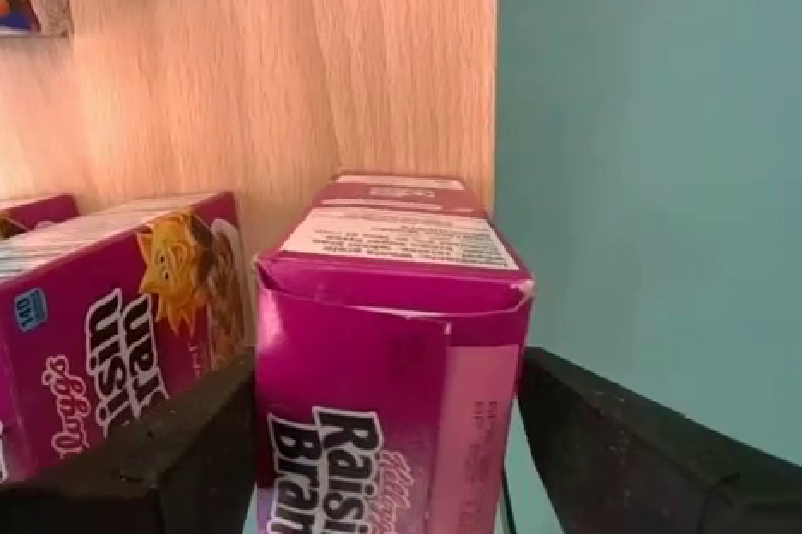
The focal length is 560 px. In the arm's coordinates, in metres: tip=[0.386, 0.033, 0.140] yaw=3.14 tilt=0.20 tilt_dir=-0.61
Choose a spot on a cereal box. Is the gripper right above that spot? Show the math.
Cereal box: pixel (383, 380)
Where the gripper would land: (395, 371)
Error right in the picture: about 0.000 m
Error up in the picture: about 0.010 m
Picture right, in the arm's axes = (cos(yaw), sin(yaw)) = (cos(3.14), sin(3.14)) = (-1.000, 0.002)
Picture up, in the arm's axes = (-sin(yaw), cos(yaw)) = (-0.002, -1.000)
Move = error right * picture right + error up * picture up = 0.000 * (-1.000, 0.002) + 0.010 * (-0.002, -1.000) = (0.000, -0.010) m
New position = tip + move = (0.386, 0.033) + (0.000, -0.010) = (0.386, 0.023) m
Length of the move = sqrt(0.000^2 + (-0.010)^2) = 0.010 m
Lined up (within 0.02 m)? 0.010 < 0.02, so yes
